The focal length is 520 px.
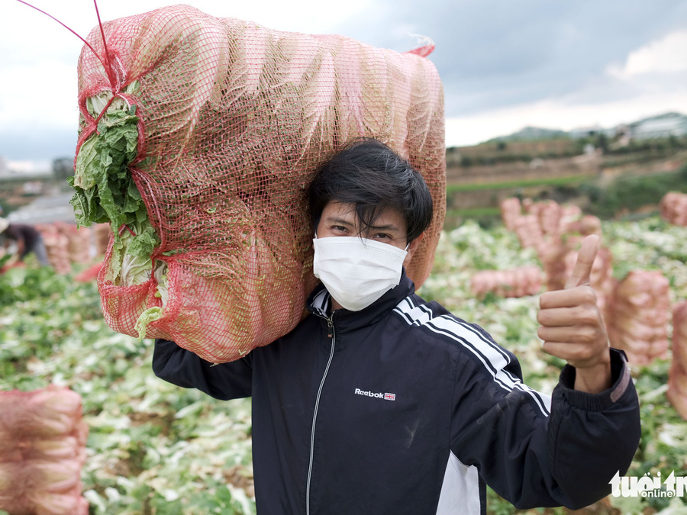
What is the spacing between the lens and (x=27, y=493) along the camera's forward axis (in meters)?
2.82

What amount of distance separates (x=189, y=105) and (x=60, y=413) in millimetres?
2291

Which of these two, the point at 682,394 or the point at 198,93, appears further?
the point at 682,394

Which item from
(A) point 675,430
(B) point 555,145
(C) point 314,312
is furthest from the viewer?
(B) point 555,145

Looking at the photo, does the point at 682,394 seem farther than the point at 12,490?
Yes

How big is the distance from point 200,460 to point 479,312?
3.84 metres

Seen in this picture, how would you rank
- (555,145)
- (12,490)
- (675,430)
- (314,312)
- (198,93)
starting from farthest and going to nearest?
(555,145) → (675,430) → (12,490) → (314,312) → (198,93)

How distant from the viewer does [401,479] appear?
1363 mm

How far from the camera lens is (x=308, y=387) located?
1544 millimetres

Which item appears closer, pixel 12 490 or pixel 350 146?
pixel 350 146

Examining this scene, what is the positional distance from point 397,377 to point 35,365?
503 cm

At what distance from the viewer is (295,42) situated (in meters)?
1.53

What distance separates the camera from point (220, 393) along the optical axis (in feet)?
6.43

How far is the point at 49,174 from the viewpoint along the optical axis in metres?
22.6

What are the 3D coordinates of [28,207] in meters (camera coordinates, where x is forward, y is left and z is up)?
(19.39, 11.63, 1.86)

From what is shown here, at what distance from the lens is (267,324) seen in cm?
158

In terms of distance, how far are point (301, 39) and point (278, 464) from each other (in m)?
1.29

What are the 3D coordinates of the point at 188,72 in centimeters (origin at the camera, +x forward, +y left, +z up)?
(133, 39, 47)

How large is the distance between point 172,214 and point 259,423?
2.42 feet

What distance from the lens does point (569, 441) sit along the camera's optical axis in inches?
40.6

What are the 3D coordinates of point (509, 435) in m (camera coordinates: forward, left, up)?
(1.17, -0.37, -0.40)

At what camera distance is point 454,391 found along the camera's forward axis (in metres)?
1.31

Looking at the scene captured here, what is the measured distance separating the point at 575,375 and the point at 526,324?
4873 millimetres
